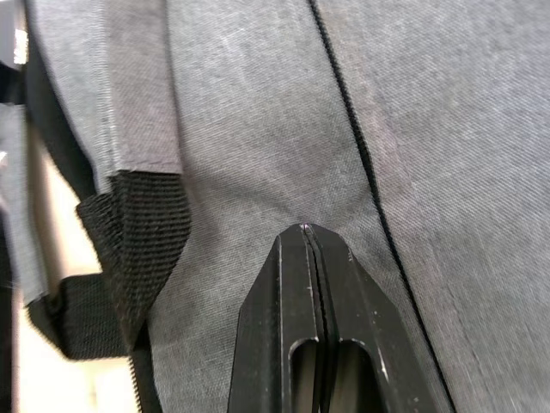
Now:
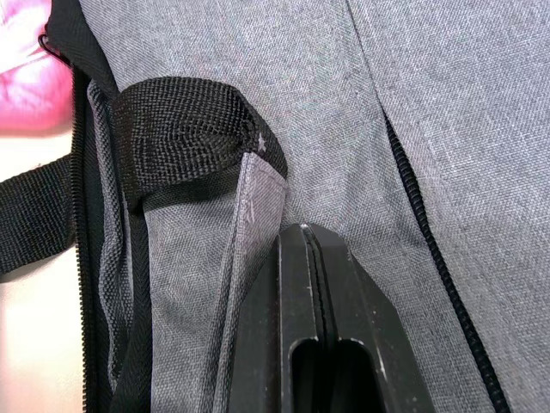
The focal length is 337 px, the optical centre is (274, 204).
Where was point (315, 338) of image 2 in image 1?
on the gripper
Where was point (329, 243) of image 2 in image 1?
on the gripper
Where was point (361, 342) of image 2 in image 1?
on the gripper
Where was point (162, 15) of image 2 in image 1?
out of view
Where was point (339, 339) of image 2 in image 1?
on the gripper
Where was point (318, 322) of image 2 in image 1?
on the gripper
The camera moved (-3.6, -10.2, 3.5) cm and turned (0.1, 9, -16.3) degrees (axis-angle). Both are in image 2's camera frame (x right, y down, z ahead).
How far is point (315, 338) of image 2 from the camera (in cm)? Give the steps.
In image 1: it moves with the camera, so can't triangulate
Depth ≈ 5.8 cm
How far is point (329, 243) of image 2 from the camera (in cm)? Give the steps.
In image 1: it moves with the camera, so can't triangulate
Depth ≈ 7.7 cm
